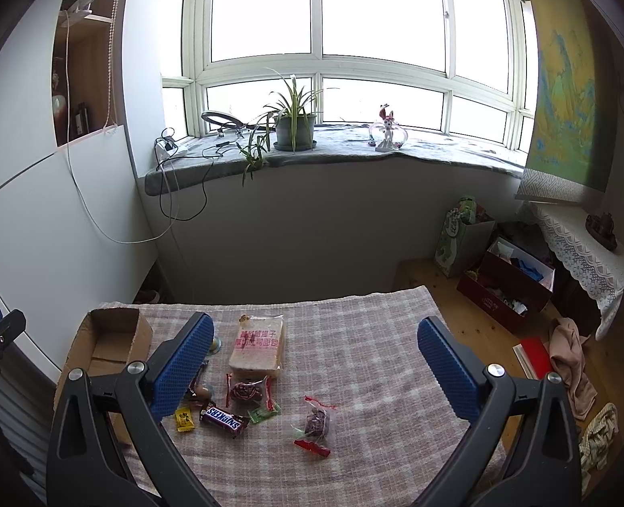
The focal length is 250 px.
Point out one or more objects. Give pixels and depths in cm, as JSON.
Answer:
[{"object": "red-tied packet", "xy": [316, 424], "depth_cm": 26.8}, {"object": "bagged bread slice", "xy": [258, 346], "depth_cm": 36.8}]

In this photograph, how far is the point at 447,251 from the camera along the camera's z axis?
2.820ft

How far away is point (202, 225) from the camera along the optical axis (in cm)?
77.9

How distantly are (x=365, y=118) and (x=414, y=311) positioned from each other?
1.301 meters

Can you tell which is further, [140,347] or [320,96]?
[320,96]

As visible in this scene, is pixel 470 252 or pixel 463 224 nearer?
pixel 463 224

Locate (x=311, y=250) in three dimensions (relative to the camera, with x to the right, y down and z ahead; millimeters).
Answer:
(-3, -12, 880)

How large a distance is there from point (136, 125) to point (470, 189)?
4.115ft

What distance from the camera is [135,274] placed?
674 mm

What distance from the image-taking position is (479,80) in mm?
1141

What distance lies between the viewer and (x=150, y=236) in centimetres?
78.1

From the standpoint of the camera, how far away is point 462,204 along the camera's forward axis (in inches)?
30.65

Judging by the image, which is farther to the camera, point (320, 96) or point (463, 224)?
point (320, 96)

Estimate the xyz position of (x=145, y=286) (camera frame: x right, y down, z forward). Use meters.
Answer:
(-0.676, 0.138, 0.834)

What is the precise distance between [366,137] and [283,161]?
0.467 meters

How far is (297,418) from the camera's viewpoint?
30.3 centimetres

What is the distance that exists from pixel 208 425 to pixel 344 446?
0.200 meters

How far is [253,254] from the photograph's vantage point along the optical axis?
0.861m
